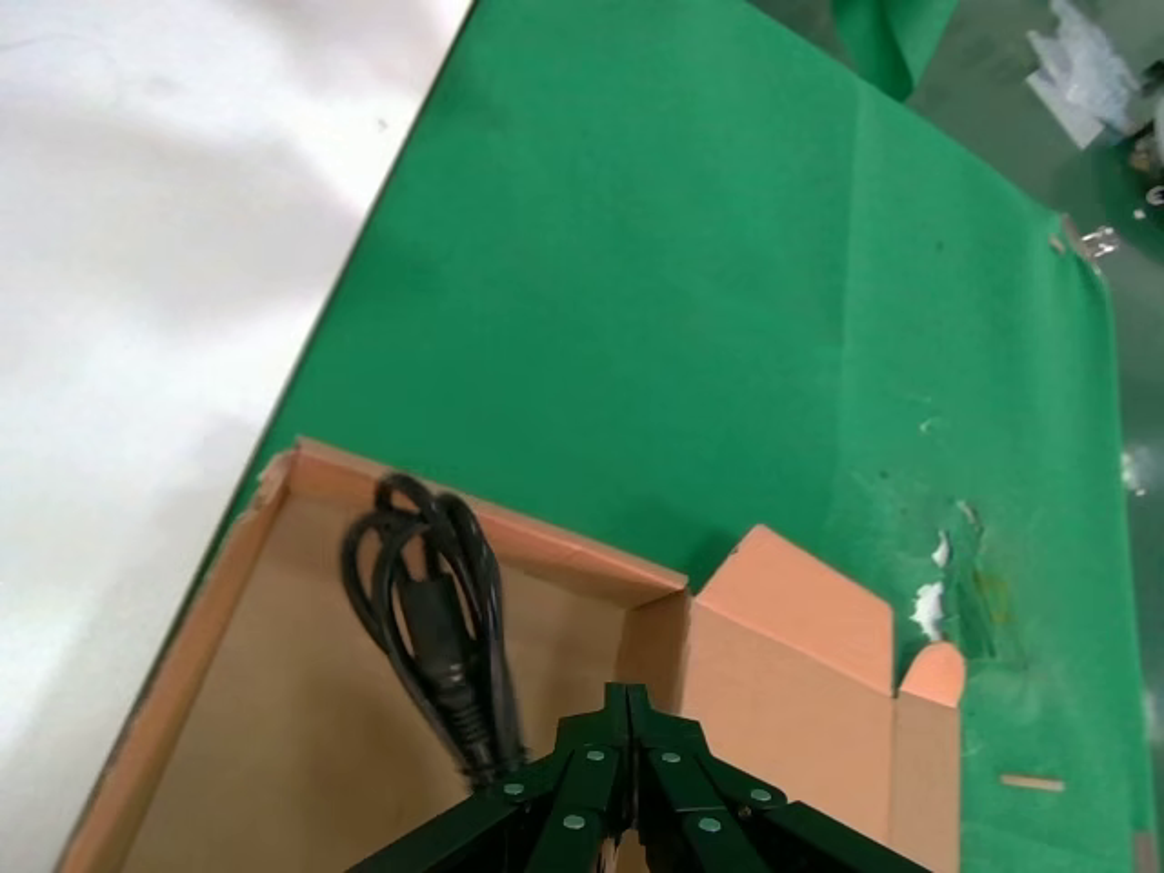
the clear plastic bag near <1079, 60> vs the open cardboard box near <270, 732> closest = the open cardboard box
